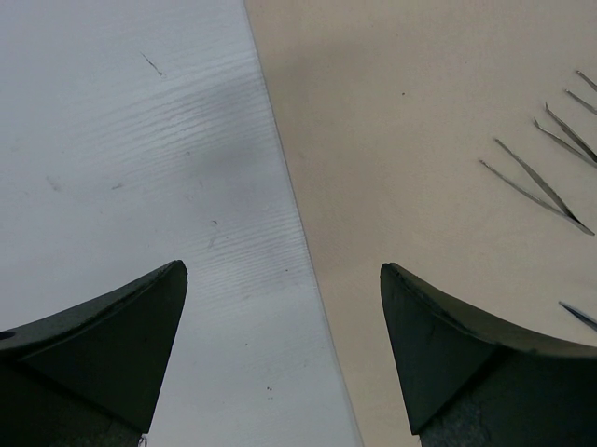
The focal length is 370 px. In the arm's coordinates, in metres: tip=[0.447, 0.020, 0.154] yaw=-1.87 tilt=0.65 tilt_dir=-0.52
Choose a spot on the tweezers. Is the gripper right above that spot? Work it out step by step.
Tweezers: pixel (564, 211)
Where the gripper would land: (264, 205)
Error right in the image: about 0.265 m
Error up in the image: about -0.014 m
Image right, in the arm's axes = (cos(yaw), sin(yaw)) = (cos(-1.87), sin(-1.87)) = (-0.295, -0.956)
Image up, in the arm's axes = (-sin(yaw), cos(yaw)) = (0.956, -0.295)
Move = error right * image right + error up * image up = 0.265 * (-0.295, -0.956) + (-0.014) * (0.956, -0.295) = (-0.092, -0.249) m
New position = tip + move = (0.447, 0.020) + (-0.092, -0.249) = (0.355, -0.229) m
Length of the move = sqrt((-0.092)^2 + (-0.249)^2) = 0.265 m
Lined up (within 0.02 m)? 0.265 >= 0.02, so no
